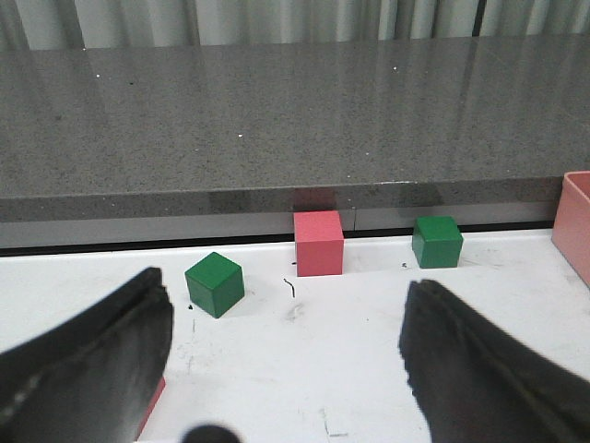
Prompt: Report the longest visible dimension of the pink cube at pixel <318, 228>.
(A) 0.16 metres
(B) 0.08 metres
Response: B

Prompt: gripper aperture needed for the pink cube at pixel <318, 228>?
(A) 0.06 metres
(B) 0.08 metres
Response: A

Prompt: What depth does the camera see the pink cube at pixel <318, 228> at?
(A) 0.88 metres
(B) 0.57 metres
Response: B

